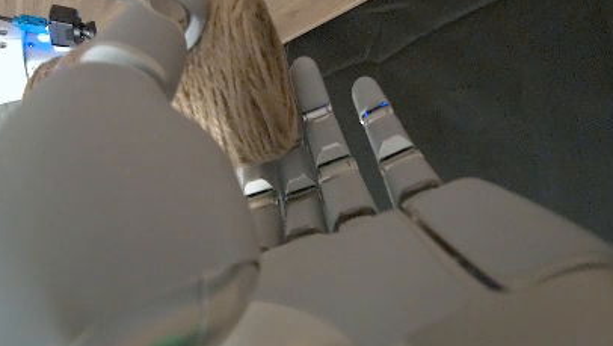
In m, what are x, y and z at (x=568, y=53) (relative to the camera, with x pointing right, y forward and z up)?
(0.289, 0.425, 0.125)

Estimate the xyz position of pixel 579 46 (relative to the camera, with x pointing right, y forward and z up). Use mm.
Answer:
(294, 417, 130)

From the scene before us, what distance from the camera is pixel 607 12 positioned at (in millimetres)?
399

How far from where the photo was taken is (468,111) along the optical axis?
19.99 inches

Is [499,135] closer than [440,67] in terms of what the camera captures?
Yes

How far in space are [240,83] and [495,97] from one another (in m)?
0.457

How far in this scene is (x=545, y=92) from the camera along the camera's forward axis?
441mm

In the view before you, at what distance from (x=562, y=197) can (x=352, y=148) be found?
32.3 cm

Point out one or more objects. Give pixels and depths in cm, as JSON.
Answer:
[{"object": "cylinder", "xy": [240, 64], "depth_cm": 11.3}]

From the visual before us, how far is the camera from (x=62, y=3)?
0.526m

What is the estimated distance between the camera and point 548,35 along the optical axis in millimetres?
436

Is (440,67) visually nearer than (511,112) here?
No

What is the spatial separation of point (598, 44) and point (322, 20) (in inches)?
16.73

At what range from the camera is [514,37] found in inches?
18.21

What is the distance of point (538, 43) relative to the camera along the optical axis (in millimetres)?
444

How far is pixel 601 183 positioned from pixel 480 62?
0.608 ft

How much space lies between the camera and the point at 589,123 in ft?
1.361
